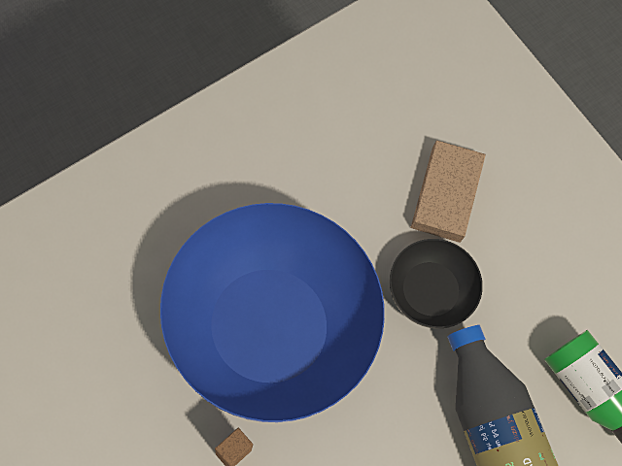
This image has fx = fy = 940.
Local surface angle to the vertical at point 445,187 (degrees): 90°
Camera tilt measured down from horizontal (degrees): 71°
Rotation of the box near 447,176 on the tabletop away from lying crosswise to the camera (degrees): 74°
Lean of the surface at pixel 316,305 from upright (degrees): 89°
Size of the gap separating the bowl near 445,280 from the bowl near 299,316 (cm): 3cm
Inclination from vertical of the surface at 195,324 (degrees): 48°
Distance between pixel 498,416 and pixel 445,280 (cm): 15cm
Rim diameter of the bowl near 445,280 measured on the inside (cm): 8cm
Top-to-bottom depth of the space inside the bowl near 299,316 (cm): 7cm
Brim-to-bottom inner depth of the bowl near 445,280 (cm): 2cm
